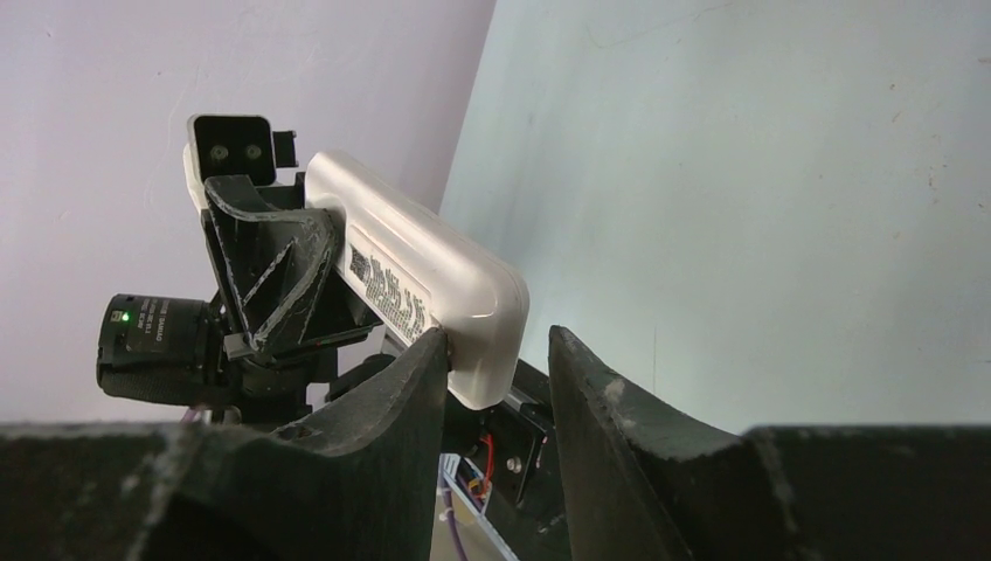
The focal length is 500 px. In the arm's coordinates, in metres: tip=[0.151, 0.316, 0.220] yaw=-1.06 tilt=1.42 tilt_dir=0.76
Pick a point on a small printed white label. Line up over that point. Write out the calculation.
Small printed white label: pixel (394, 295)
Going straight down, the gripper lands at: (497, 340)
Error right in the picture ≈ -0.027 m
Error up in the picture ≈ 0.019 m
Picture right, in the arm's axes = (cos(yaw), sin(yaw)) = (cos(-1.06), sin(-1.06)) = (0.489, -0.872)
Picture up, in the arm's axes = (-sin(yaw), cos(yaw)) = (0.872, 0.489)
Move = error right × picture right + error up × picture up = -0.027 × (0.489, -0.872) + 0.019 × (0.872, 0.489) = (0.003, 0.033) m
Target = tip + move = (0.151, 0.316) + (0.003, 0.033) = (0.154, 0.349) m
Length of the move = √(0.003² + 0.033²) = 0.033 m
Lined up to begin with (within 0.02 m)? 0.033 ≥ 0.02, so no
